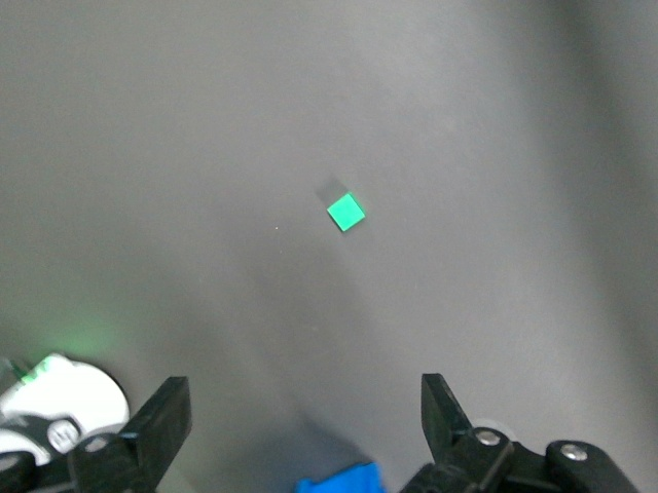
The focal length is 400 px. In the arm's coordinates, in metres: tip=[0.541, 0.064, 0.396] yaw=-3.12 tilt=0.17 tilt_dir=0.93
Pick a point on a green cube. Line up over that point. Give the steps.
Green cube: pixel (346, 213)
Going straight down, the gripper lands at: (354, 232)
Gap right in the picture ≈ -0.009 m
Gap up in the picture ≈ 0.028 m
Picture right, in the arm's axes = (cos(yaw), sin(yaw)) = (cos(-3.12), sin(-3.12)) = (-1.000, -0.022)
Picture up, in the arm's axes = (-sin(yaw), cos(yaw)) = (0.022, -1.000)
Move = gap right × picture right + gap up × picture up = -0.009 × (-1.000, -0.022) + 0.028 × (0.022, -1.000) = (0.010, -0.028) m
Goal = tip + move = (0.541, 0.064) + (0.010, -0.028) = (0.551, 0.036) m
Length of the move = √(0.010² + (-0.028)²) = 0.030 m
Lined up already (within 0.02 m)? 0.030 ≥ 0.02, so no
